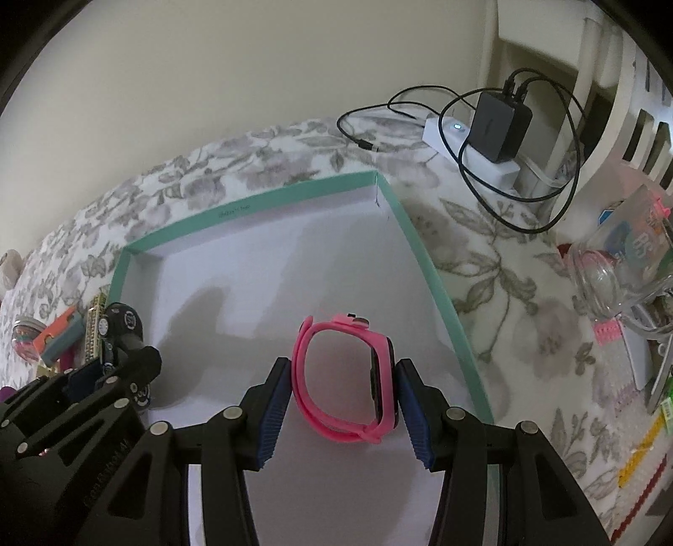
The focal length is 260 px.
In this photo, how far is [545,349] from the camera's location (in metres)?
0.137

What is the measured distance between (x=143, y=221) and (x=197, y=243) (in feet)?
0.400

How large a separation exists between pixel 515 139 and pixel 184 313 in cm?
32.5

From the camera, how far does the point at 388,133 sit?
0.903ft

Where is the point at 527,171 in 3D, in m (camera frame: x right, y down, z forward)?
(0.245, -0.165, 0.245)

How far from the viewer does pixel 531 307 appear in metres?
0.153

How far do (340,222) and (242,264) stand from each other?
0.267 feet

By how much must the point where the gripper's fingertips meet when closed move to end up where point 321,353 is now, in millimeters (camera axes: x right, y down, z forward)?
(-13, -3, 19)

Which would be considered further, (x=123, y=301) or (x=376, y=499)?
(x=123, y=301)

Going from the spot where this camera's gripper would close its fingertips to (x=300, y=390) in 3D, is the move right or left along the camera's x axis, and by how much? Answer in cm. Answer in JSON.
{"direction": "left", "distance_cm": 2.0}

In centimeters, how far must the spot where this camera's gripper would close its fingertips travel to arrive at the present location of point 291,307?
5.5

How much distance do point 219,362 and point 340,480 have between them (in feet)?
0.332

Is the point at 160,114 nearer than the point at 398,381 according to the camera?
No

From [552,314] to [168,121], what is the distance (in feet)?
1.782

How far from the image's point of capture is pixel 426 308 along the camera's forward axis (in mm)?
158

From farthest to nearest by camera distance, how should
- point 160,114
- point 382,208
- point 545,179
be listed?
point 160,114, point 545,179, point 382,208

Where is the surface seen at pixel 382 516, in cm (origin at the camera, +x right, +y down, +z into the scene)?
(2.2, 11.8, 9.9)

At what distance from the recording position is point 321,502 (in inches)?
4.15

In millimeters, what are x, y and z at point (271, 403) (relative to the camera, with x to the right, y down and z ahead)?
(-24, 37, 81)

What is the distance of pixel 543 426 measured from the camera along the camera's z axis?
0.370ft

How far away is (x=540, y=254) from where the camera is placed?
17.5 cm

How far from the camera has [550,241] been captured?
18.2cm

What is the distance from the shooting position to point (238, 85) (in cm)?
26.6

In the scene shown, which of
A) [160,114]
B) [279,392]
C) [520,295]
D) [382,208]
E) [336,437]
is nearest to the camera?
[279,392]

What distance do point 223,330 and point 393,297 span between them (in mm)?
114

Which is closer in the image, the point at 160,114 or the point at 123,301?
the point at 123,301

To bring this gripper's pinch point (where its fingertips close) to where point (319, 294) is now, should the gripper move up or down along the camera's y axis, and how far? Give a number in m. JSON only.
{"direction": "up", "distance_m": 0.037}
